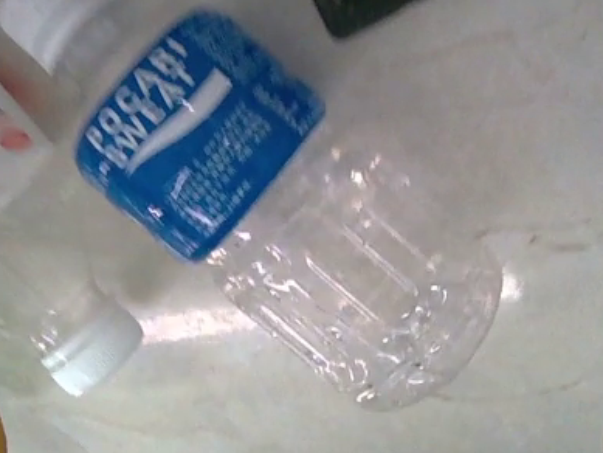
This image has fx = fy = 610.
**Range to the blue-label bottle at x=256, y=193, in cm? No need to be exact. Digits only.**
16

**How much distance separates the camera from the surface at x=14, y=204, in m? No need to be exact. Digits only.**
0.23

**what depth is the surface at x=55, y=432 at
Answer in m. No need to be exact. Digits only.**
0.27

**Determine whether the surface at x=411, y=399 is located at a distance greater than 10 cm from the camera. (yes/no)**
Yes

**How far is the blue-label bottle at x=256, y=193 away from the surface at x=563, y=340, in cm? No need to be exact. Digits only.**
14

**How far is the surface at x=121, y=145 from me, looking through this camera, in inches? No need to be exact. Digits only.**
6

